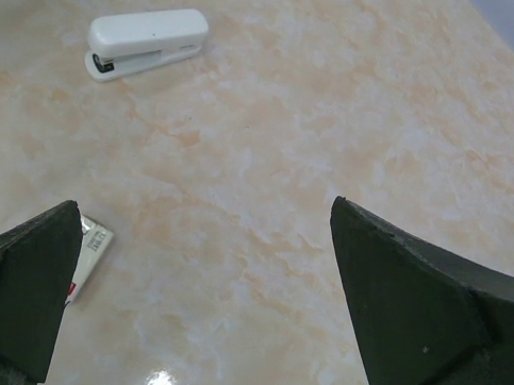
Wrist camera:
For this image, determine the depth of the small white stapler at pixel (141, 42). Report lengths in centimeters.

32.3

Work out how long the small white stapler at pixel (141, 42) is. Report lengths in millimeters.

106

